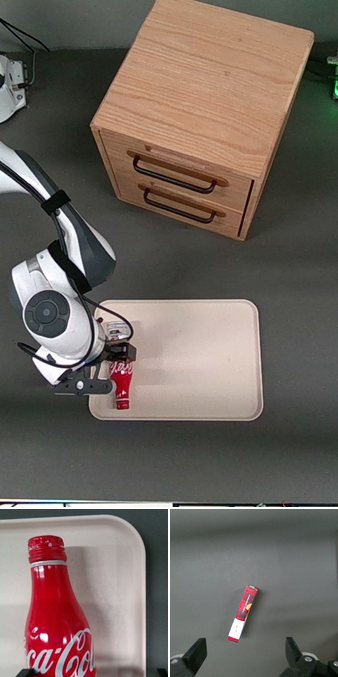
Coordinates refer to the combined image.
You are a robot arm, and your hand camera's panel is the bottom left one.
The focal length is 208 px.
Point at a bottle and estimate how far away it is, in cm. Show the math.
Position in the image: (57, 643)
Opposite edges: (25, 638), (90, 630)
Size in the image = √((90 − 25)² + (638 − 630)²) = 65 px
Actual size ≈ 4.6 cm
Distance = focal length × actual size / size in the image = 208 × 4.6 / 65 = 14.7 cm
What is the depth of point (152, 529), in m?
0.180
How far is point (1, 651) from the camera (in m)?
0.195
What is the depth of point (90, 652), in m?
0.152
